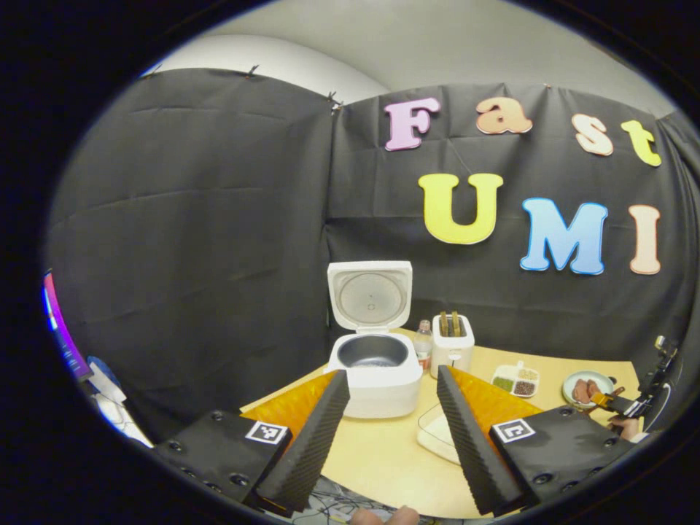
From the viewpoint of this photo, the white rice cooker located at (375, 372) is fifty-three centimetres away.
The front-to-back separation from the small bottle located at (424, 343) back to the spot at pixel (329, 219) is fifty-nine centimetres.
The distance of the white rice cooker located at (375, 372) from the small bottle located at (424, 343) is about twenty-five centimetres.
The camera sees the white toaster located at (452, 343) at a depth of sixty-three centimetres.
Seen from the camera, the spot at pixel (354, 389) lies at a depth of forty-eight centimetres.
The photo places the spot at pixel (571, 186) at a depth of fifty-one centimetres.
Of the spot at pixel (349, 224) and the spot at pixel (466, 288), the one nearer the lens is the spot at pixel (466, 288).
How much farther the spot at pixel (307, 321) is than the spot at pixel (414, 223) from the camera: twenty centimetres.
